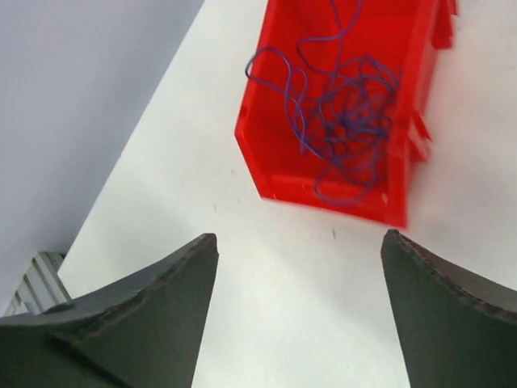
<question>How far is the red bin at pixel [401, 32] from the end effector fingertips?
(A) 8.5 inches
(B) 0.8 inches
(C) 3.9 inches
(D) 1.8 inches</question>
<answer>A</answer>
